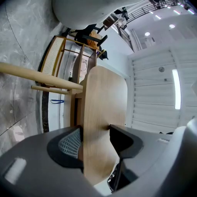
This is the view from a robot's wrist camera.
Tell me how far into the scene the point at (53, 52) sits, measured from the camera. Approx. 452mm.
Please compute the straight-line distance between the point at (100, 52) and the point at (53, 52). Approx. 748mm.
Checking: how far is the point at (57, 70) from my camera right now? Approx. 727mm.
i need the depth for the point at (100, 52) Approx. 872mm.
Need depth of the point at (95, 57) from the camera. Approx. 784mm.
What depth would a depth sensor at the camera report for the point at (130, 84)? Approx. 2348mm.
Please tell me whether the point at (58, 118) or the point at (127, 65) is farther from the camera. The point at (127, 65).
